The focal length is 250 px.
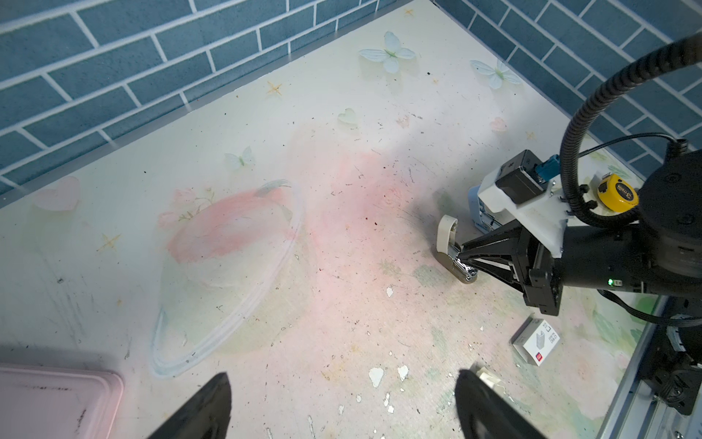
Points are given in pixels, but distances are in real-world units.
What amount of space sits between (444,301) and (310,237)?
20.8 cm

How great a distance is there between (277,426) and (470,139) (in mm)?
513

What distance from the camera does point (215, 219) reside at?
0.343 metres

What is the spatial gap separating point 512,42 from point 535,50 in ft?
0.174

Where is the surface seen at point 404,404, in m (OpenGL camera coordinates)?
(0.077, -0.187, -0.300)

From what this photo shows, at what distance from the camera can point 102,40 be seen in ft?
0.969

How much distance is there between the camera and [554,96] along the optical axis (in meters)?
0.566

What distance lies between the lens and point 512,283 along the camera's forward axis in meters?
0.285

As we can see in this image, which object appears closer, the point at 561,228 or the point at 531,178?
the point at 531,178

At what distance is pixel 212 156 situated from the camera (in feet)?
1.226

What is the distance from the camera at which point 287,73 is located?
447mm

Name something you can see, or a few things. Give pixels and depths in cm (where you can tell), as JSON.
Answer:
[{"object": "stapler", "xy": [455, 266]}, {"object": "tape measure", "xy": [617, 192], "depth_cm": 43.0}]

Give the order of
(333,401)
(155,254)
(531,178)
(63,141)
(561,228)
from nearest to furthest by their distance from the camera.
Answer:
(531,178) < (561,228) < (333,401) < (155,254) < (63,141)

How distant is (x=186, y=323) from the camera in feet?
0.974

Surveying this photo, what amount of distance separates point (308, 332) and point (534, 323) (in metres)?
0.315

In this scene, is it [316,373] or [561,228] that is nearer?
[561,228]

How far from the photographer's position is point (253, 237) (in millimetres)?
342

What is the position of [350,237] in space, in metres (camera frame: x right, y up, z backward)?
(0.012, 0.001, -0.360)
